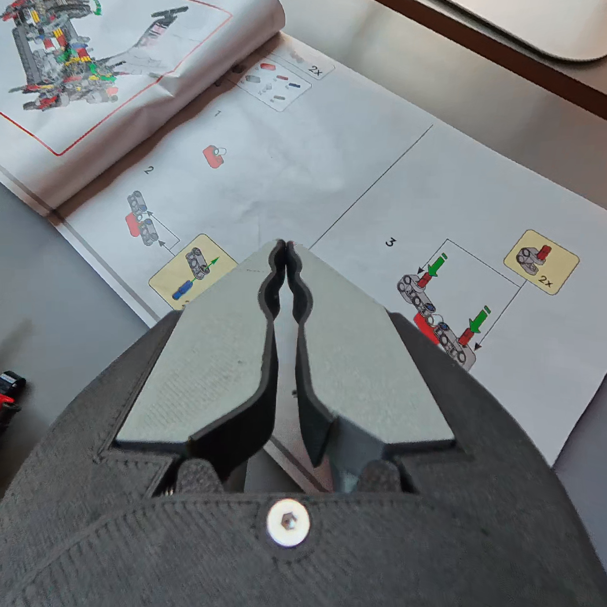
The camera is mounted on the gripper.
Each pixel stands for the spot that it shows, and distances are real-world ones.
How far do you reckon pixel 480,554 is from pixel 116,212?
19.6 centimetres.
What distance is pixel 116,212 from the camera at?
17.9 centimetres.
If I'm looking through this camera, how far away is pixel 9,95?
18.8 centimetres.
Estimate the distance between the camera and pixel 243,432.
7.1 centimetres.
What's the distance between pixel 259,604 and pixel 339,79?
24.5 centimetres.
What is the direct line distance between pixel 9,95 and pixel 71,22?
7.0 centimetres.
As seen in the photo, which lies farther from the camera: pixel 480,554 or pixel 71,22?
Pixel 71,22.
